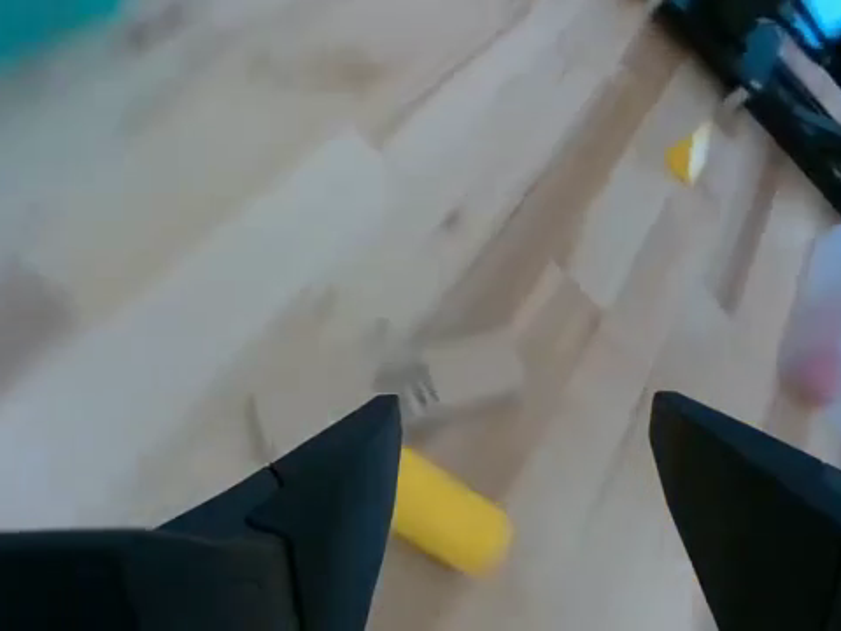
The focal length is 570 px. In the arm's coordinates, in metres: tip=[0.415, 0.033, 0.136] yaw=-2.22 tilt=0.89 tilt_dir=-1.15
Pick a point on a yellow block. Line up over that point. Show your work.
Yellow block: pixel (451, 523)
Where the gripper would land: (315, 493)
Gap right in the image: about 0.047 m
Gap up in the image: about -0.011 m
Image right, in the arm's axes = (cos(yaw), sin(yaw)) = (cos(-2.22), sin(-2.22)) = (-0.605, -0.797)
Image up, in the arm's axes = (-sin(yaw), cos(yaw)) = (0.797, -0.605)
Move = gap right * image right + gap up * image up = 0.047 * (-0.605, -0.797) + (-0.011) * (0.797, -0.605) = (-0.037, -0.031) m
Goal = tip + move = (0.415, 0.033) + (-0.037, -0.031) = (0.378, 0.002) m
Distance to move = sqrt((-0.037)^2 + (-0.031)^2) = 0.048 m
Already lined up (within 0.02 m)? 0.048 >= 0.02, so no
